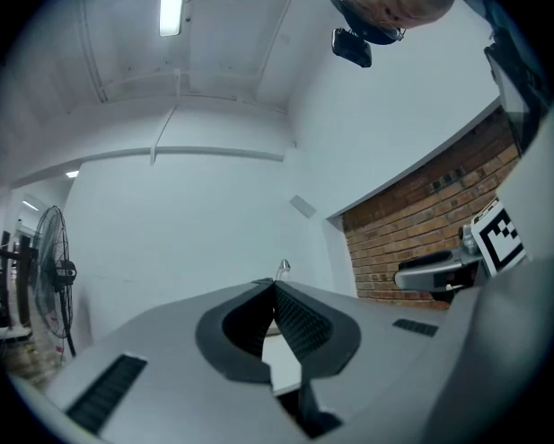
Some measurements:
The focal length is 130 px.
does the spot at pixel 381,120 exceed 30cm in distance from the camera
Yes
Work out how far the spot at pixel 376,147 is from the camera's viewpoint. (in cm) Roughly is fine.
Roughly 61cm
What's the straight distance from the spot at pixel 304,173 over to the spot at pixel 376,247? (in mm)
Roughly 806mm
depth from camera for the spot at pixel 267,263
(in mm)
Roughly 920mm
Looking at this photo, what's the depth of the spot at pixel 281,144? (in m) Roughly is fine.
Roughly 1.30m
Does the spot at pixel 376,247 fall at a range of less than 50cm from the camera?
No
